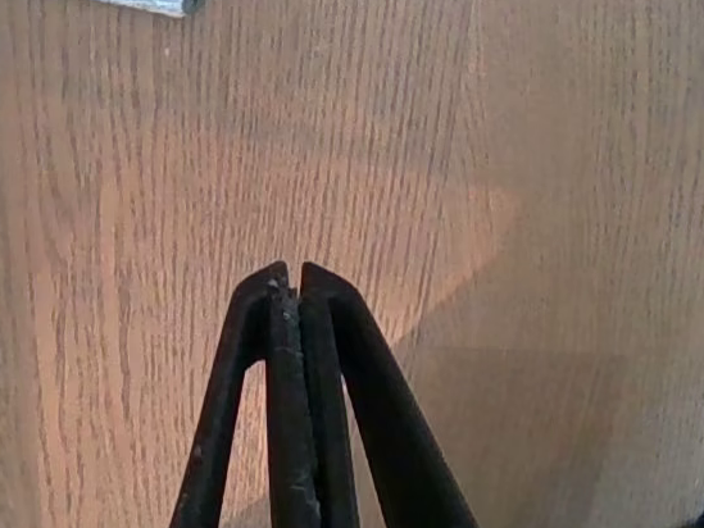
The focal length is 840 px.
1. Does pixel (602, 522) or pixel (63, 265) sit farther from the camera?
pixel (602, 522)
2. What depth would a depth sensor at the camera report for pixel (221, 59) (millimeters)?
451
3. Please tell me the depth of pixel (276, 155) as seen from the camera. Use millimeters.
472
4. camera to pixel (363, 196) distance pls
Use millimeters.
486
5. What's the depth of pixel (546, 280) in this frame (millimeters)?
518
6. Report the depth value at pixel (17, 479). Use millimeters.
516
